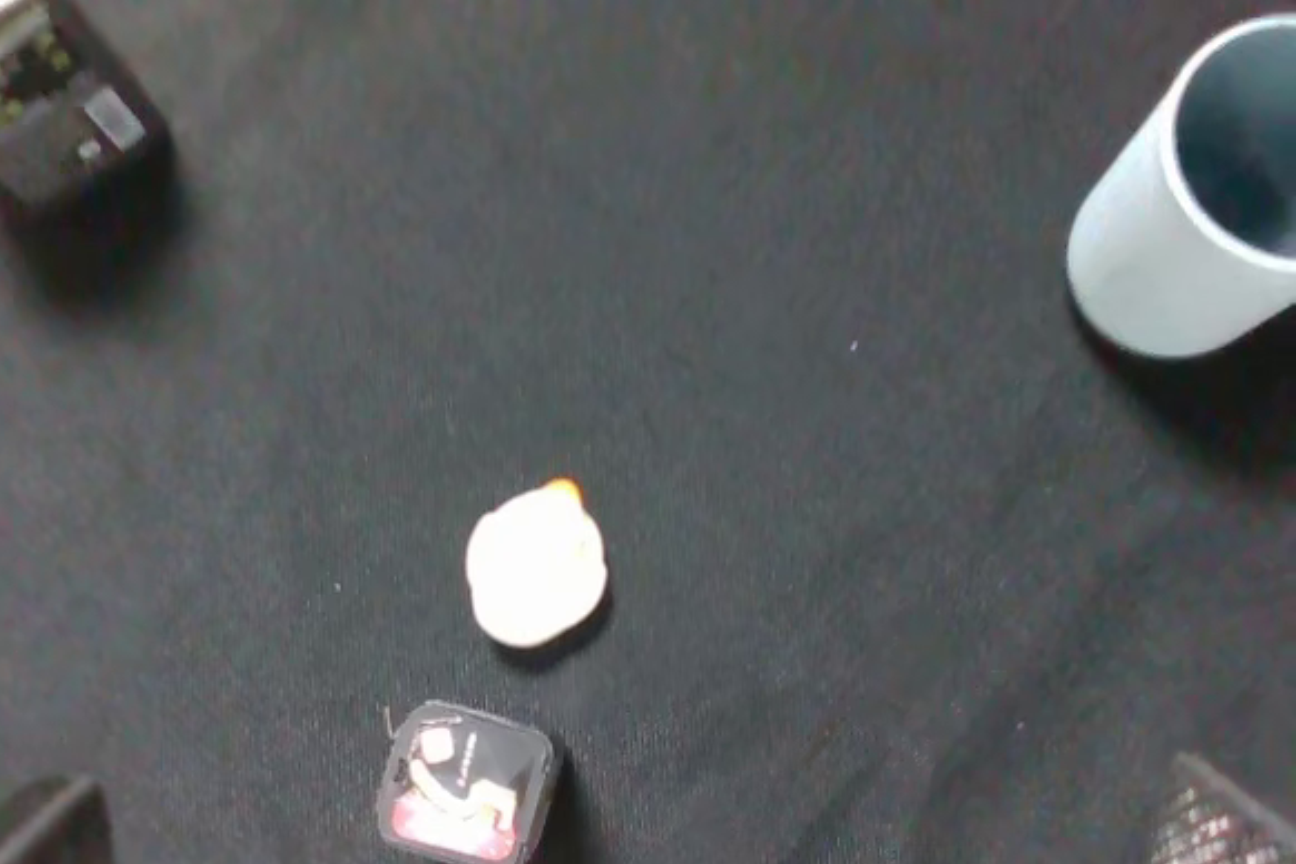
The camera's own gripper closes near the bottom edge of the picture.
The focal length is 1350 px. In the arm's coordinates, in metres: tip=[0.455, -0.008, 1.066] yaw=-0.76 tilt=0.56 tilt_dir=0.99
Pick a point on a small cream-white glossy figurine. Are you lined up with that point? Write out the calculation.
Small cream-white glossy figurine: at (535, 571)
Where the gripper would land: (671, 767)
Gap right in the image ≈ -0.043 m
Gap up in the image ≈ 0.063 m
Image right, in the arm's axes = (cos(yaw), sin(yaw)) = (cos(-0.76), sin(-0.76)) = (0.725, -0.689)
Image up, in the arm's axes = (-sin(yaw), cos(yaw)) = (0.689, 0.725)
Move = gap right × image right + gap up × image up = -0.043 × (0.725, -0.689) + 0.063 × (0.689, 0.725) = (0.012, 0.075) m
Goal = tip + move = (0.455, -0.008) + (0.012, 0.075) = (0.467, 0.067) m
Distance to move = √(0.012² + 0.075²) = 0.076 m
Lined up (within 0.02 m)? 0.076 ≥ 0.02, so no
